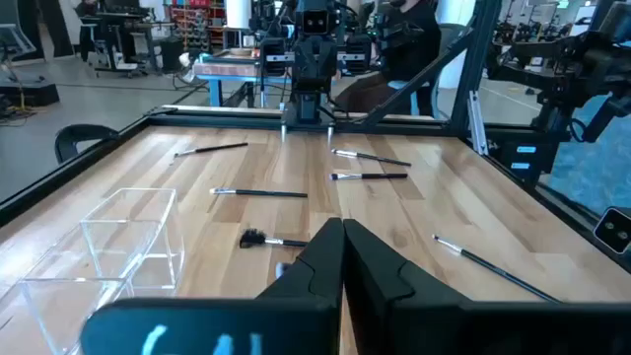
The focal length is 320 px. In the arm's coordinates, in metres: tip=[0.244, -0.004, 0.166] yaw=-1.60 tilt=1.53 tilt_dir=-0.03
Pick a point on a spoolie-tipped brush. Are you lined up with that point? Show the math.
Spoolie-tipped brush: pixel (252, 237)
Where the gripper would land, going straight down: below the picture
Gap right in the picture ≈ -0.082 m
Gap up in the picture ≈ 0.227 m
Picture right, in the arm's axes = (cos(yaw), sin(yaw)) = (cos(-1.60), sin(-1.60)) = (-0.029, -1.000)
Picture up, in the arm's axes = (-sin(yaw), cos(yaw)) = (1.000, -0.029)
Move = gap right × picture right + gap up × picture up = -0.082 × (-0.029, -1.000) + 0.227 × (1.000, -0.029) = (0.229, 0.075) m
Target = tip + move = (0.244, -0.004) + (0.229, 0.075) = (0.473, 0.071) m
Distance to move = √(0.229² + 0.075²) = 0.241 m
Lined up (within 0.02 m)? 0.241 ≥ 0.02, so no
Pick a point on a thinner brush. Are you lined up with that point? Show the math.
Thinner brush: pixel (463, 251)
Where the gripper would land, going straight down: below the picture
Gap right in the picture ≈ 0.165 m
Gap up in the picture ≈ 0.218 m
Picture right, in the arm's axes = (cos(yaw), sin(yaw)) = (cos(-1.60), sin(-1.60)) = (-0.029, -1.000)
Picture up, in the arm's axes = (-sin(yaw), cos(yaw)) = (1.000, -0.029)
Move = gap right × picture right + gap up × picture up = 0.165 × (-0.029, -1.000) + 0.218 × (1.000, -0.029) = (0.213, -0.171) m
Target = tip + move = (0.244, -0.004) + (0.213, -0.171) = (0.457, -0.175) m
Distance to move = √(0.213² + (-0.171)²) = 0.273 m
Lined up (within 0.02 m)? 0.273 ≥ 0.02, so no
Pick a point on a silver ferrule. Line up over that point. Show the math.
Silver ferrule: pixel (441, 241)
Where the gripper would land, going straight down: below the picture
Gap right in the picture ≈ 0.146 m
Gap up in the picture ≈ 0.239 m
Picture right, in the arm's axes = (cos(yaw), sin(yaw)) = (cos(-1.60), sin(-1.60)) = (-0.029, -1.000)
Picture up, in the arm's axes = (-sin(yaw), cos(yaw)) = (1.000, -0.029)
Move = gap right × picture right + gap up × picture up = 0.146 × (-0.029, -1.000) + 0.239 × (1.000, -0.029) = (0.235, -0.153) m
Target = tip + move = (0.244, -0.004) + (0.235, -0.153) = (0.479, -0.157) m
Distance to move = √(0.235² + (-0.153)²) = 0.280 m
Already lined up (within 0.02 m)? 0.280 ≥ 0.02, so no
